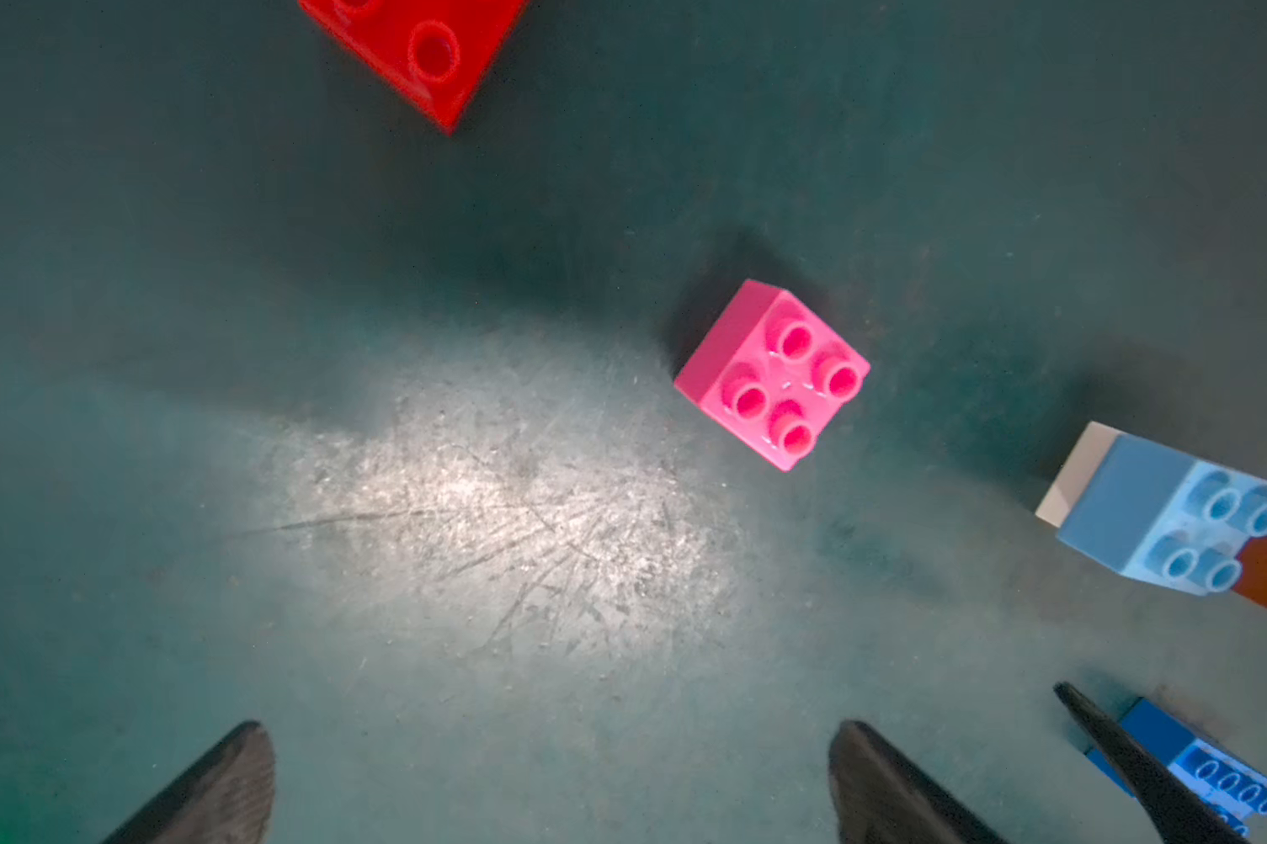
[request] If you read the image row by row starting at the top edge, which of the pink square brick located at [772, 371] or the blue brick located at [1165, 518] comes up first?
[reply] the pink square brick
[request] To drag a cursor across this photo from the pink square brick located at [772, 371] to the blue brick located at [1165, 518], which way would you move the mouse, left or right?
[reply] right
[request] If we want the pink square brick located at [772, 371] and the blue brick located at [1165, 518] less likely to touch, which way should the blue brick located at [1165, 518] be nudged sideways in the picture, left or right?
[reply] right
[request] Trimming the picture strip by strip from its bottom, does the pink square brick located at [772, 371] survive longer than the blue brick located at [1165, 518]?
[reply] yes
